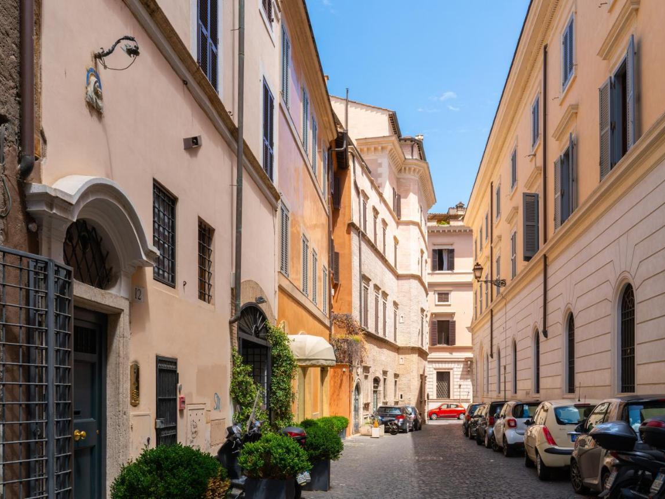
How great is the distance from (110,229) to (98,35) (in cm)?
189

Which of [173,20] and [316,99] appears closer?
[173,20]

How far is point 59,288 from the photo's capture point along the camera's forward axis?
635 centimetres

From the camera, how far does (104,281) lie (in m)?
8.36

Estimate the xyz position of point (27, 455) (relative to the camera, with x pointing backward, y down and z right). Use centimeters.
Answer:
(-611, 154, -228)

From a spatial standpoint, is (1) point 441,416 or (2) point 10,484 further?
(1) point 441,416

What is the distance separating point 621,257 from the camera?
16.2 m

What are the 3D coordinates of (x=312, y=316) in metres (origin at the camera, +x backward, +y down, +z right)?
(-24.68, 2.03, -0.60)

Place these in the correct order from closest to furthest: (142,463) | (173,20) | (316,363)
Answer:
(142,463), (173,20), (316,363)

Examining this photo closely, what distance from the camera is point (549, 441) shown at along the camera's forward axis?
595 inches

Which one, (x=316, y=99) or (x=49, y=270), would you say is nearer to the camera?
(x=49, y=270)

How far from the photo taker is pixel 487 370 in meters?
43.2

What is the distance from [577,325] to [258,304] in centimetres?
892

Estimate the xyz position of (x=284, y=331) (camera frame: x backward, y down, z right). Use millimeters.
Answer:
(-18225, 1822, -1077)

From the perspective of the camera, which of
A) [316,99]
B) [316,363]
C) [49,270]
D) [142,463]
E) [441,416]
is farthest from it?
[441,416]

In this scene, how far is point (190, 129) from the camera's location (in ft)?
36.3

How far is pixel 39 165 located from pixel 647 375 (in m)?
11.4

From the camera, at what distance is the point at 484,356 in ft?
147

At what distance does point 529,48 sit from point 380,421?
16.6 meters

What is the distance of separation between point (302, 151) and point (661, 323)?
1164 cm

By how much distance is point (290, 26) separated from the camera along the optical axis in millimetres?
21132

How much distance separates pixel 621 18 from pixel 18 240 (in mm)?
13406

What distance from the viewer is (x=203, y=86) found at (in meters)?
11.5
